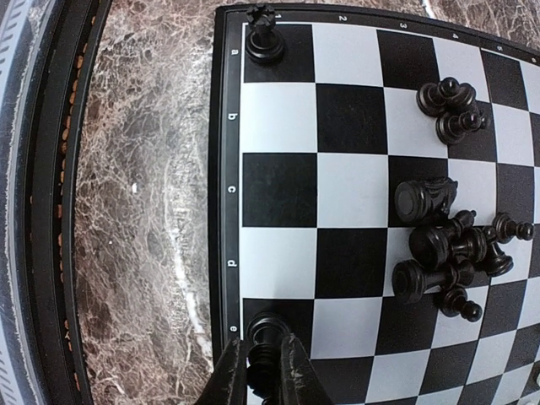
| the surface at (342, 94) depth | 117 mm |
| the surface at (427, 152)/the surface at (77, 245) farther from lens | the surface at (77, 245) |
| closer one (the surface at (29, 282), the surface at (481, 57)) | the surface at (481, 57) |
| range to the surface at (118, 159) | 142 mm |
| sensor-to-surface at (148, 160) distance | 141 mm |
